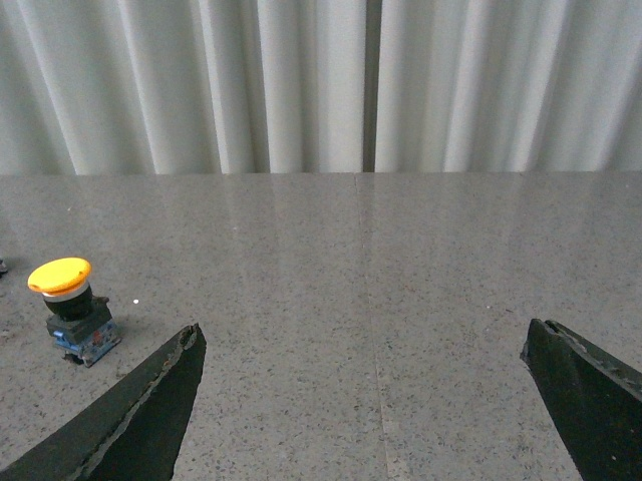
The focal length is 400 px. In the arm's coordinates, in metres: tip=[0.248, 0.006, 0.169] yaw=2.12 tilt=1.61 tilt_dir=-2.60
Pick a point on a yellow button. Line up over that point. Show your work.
Yellow button: pixel (61, 276)
Where the gripper would land: below the image
Gap right in the image: about -0.193 m
Gap up in the image: about 0.158 m
Image right, in the arm's axes = (cos(yaw), sin(yaw)) = (cos(2.12), sin(2.12)) = (-0.522, 0.853)
Image up, in the arm's axes = (-sin(yaw), cos(yaw)) = (-0.853, -0.522)
Move = gap right * image right + gap up * image up = -0.193 * (-0.522, 0.853) + 0.158 * (-0.853, -0.522) = (-0.034, -0.247) m
Target = tip + move = (0.248, 0.006) + (-0.034, -0.247) = (0.214, -0.241) m
Length of the move = sqrt((-0.034)^2 + (-0.247)^2) = 0.249 m
Lined up before the move (within 0.02 m)? 0.249 >= 0.02, so no
